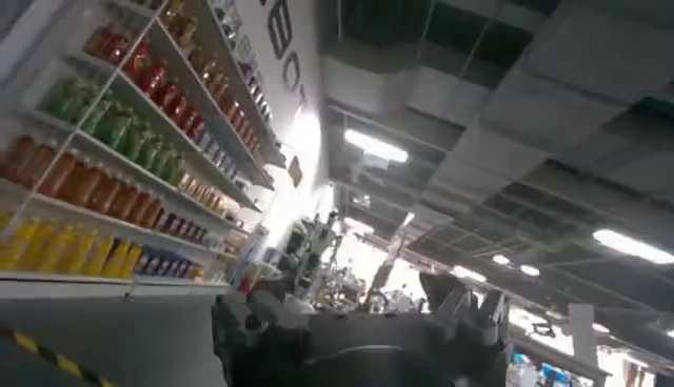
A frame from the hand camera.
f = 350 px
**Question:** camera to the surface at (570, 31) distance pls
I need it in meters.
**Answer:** 2.77 m.

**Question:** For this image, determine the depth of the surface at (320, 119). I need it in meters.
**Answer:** 7.37 m.

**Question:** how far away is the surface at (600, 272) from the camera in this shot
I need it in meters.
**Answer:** 7.58 m.

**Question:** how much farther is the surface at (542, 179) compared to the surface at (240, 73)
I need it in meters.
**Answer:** 3.23 m.

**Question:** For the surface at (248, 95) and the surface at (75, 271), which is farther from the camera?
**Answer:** The surface at (248, 95).

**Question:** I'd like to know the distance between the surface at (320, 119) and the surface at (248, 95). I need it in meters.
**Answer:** 4.63 m.

